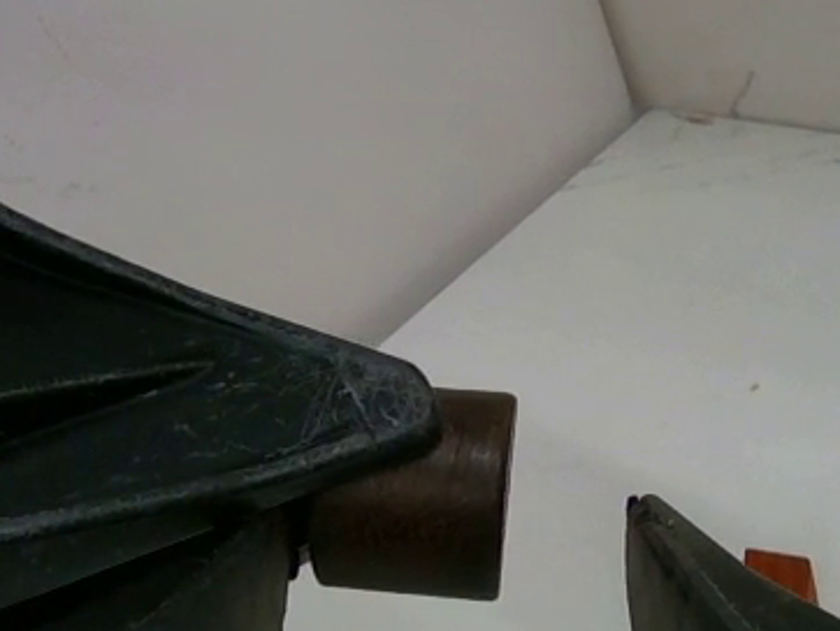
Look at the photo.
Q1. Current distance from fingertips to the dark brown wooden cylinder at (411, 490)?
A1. 1.8 cm

